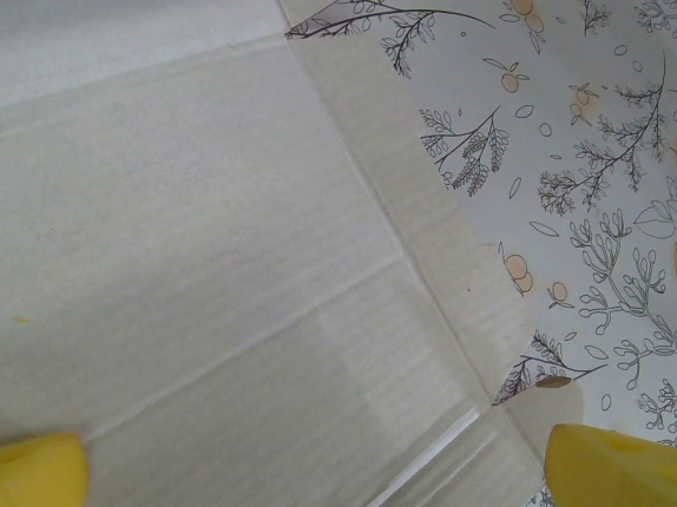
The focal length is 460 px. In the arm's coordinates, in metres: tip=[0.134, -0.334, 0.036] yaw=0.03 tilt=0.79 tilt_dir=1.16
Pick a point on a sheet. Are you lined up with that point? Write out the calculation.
Sheet: at (547, 99)
Spot straight below the gripper: (277, 443)
Offset right in the picture ≈ 0.112 m
Offset up in the picture ≈ 0.124 m
Picture right, in the arm's axes = (cos(yaw), sin(yaw)) = (cos(0.03), sin(0.03)) = (1.000, 0.030)
Picture up, in the arm's axes = (-sin(yaw), cos(yaw)) = (-0.030, 1.000)
Move = offset right * picture right + offset up * picture up = 0.112 * (1.000, 0.030) + 0.124 * (-0.030, 1.000) = (0.108, 0.127) m
New position = tip + move = (0.134, -0.334) + (0.108, 0.127) = (0.242, -0.207) m
Length of the move = sqrt(0.108^2 + 0.127^2) = 0.167 m
Lined up (within 0.02 m)? 0.167 >= 0.02, so no
